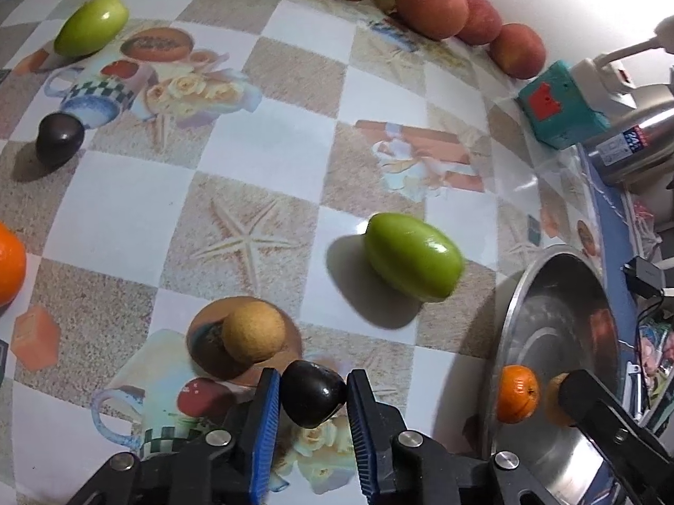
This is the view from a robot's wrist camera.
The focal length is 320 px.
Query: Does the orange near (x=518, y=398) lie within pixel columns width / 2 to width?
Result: Yes
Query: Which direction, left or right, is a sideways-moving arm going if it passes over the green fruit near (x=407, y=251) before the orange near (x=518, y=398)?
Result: Right
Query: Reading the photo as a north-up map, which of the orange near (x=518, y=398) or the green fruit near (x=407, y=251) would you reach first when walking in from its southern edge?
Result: The orange
